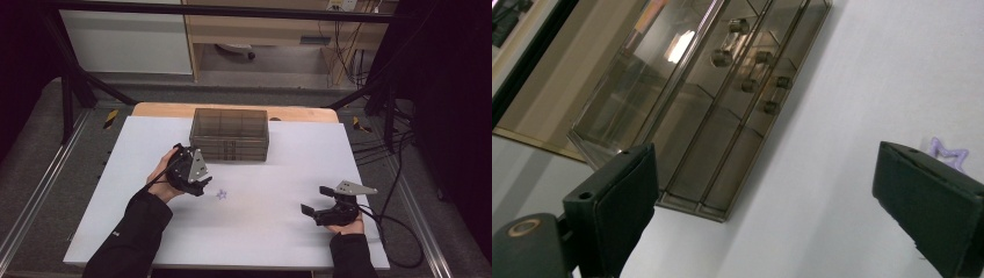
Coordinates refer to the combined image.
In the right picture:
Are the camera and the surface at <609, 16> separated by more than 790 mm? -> yes
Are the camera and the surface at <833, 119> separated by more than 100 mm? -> yes
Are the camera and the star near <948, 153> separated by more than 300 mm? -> no
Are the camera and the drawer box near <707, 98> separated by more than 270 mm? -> no
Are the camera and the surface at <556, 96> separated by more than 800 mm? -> yes
